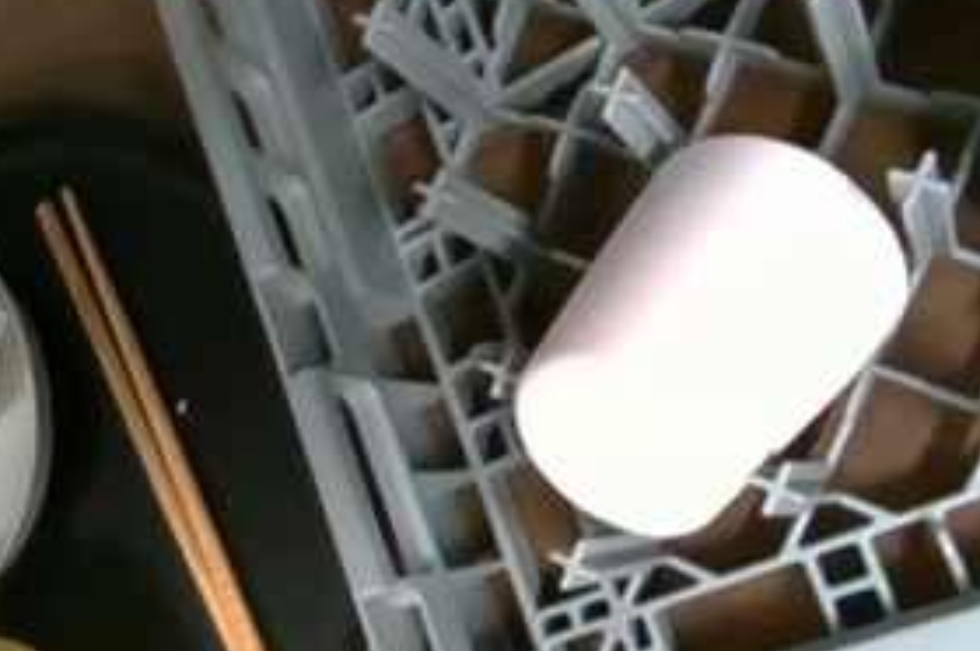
<question>From this photo, how wide is the pink cup at (x=705, y=330) (meters)?</question>
<answer>0.067 m</answer>
<question>How long is the pink cup at (x=705, y=330), as best you can tell (meters)?</question>
<answer>0.104 m</answer>
<question>Which one is less deep in the scene, the pink cup at (x=705, y=330) or the rack at (x=407, y=505)?</question>
<answer>The pink cup</answer>
